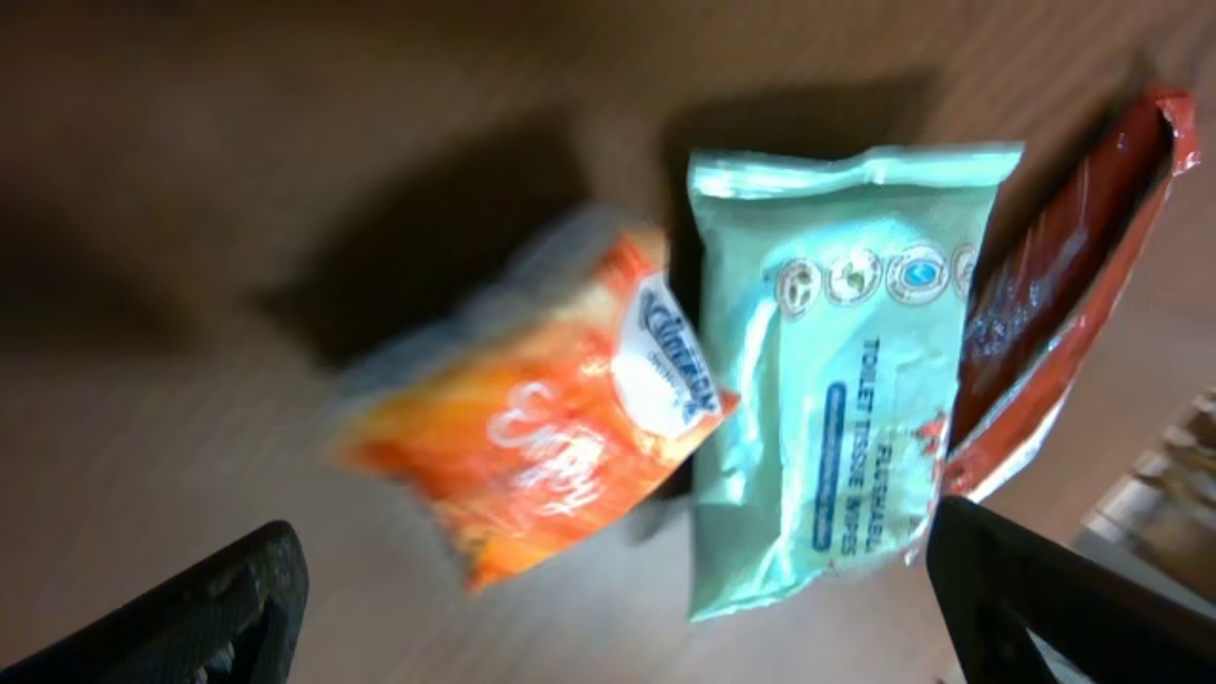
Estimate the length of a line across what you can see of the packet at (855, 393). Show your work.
Real size ≈ 11.1 cm
Opposite edges: (853, 157), (857, 566)
Size in the image = √((857 − 853)² + (566 − 157)²) = 409 px
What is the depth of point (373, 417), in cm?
11.3
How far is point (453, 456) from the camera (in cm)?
11.5
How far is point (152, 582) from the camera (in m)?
0.132
